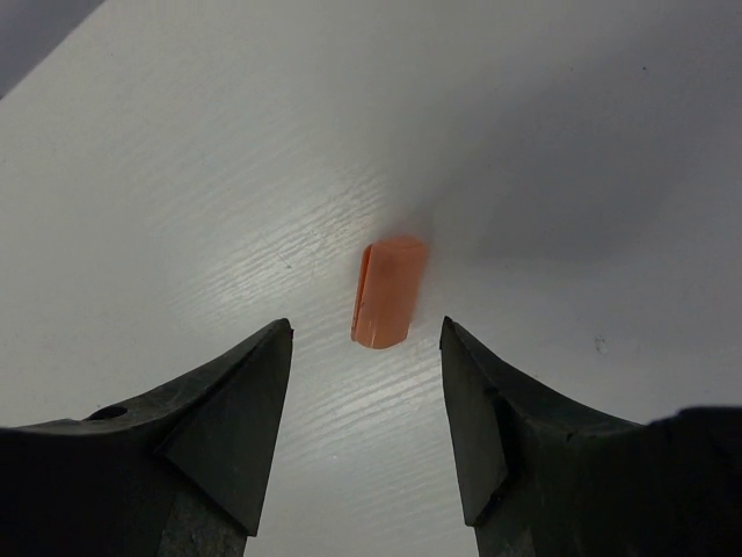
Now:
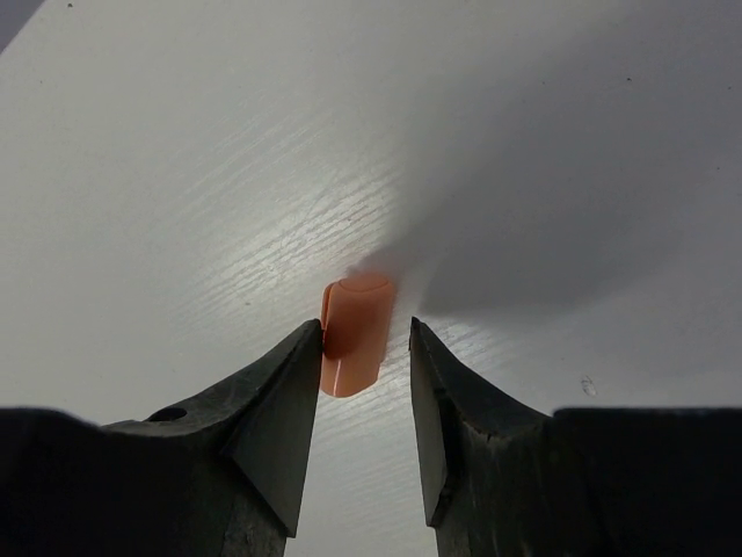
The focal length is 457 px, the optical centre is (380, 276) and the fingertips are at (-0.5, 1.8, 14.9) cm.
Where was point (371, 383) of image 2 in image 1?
[402, 340]
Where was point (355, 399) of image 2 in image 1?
[386, 353]
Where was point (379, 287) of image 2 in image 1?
[415, 246]
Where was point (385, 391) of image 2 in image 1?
[413, 352]
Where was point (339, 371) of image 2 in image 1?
[380, 321]
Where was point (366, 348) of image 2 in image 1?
[401, 304]
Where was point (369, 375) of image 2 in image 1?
[401, 331]
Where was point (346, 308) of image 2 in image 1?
[386, 264]
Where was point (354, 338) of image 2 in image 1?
[390, 294]
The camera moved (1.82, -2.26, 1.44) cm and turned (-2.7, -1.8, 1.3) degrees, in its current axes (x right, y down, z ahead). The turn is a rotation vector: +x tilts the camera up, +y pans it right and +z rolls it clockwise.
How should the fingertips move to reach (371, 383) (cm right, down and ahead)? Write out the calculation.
Match in image 1: (402, 340)
Lens distortion: small
Without the rotation = (402, 340) rotated by (2.7, 1.8, -1.3) degrees = (417, 318)
Shift in y = 318 - 383 = -65 px
Pixels from centre = 318 - 276 = 42 px
Depth = (focal length * move down - pixels from centre * move ahead) / shift = (457 * (-2.26) - 42 * 1.44) / (-65) = (-1032.82 - 60.48) / (-65) = -1093.3 / (-65) = 16.8 cm
Right of the camera = (x - centre x) * depth / focal length = (371 - 380) * 16.8 / 457 = -0.3 cm
Down from the camera = (y - centre y) * depth / focal length = (383 - 276) * 16.8 / 457 = 3.9 cm
From the fingertips = (right, down, depth) - fingertips = (-0.3, 3.9, 16.8) - (-0.5, 1.8, 14.9) = (0.2, 2.1, 1.9) cm
Between the fingers? no
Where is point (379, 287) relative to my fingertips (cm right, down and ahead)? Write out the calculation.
Match in image 1: (415, 246)
Lens distortion: small
Without the rotation = (415, 246) rotated by (2.7, 1.8, -1.3) degrees = (429, 223)
Shift in y = 223 - 287 = -64 px
Pixels from centre = 223 - 276 = -53 px
Depth = (focal length * move down - pixels from centre * move ahead) / shift = (457 * (-2.26) - (-53) * 1.44) / (-64) = (-1032.82 - (-76.32)) / (-64) = -956.5 / (-64) = 14.9 cm
Right of the camera = (x - centre x) * depth / focal length = (379 - 380) * 14.9 / 457 = 0.0 cm
Down from the camera = (y - centre y) * depth / focal length = (287 - 276) * 14.9 / 457 = 0.4 cm
From the fingertips = (right, down, depth) - fingertips = (0.0, 0.4, 14.9) - (-0.5, 1.8, 14.9) = (0.5, -1.4, 0.0) cm
Between the fingers? maybe
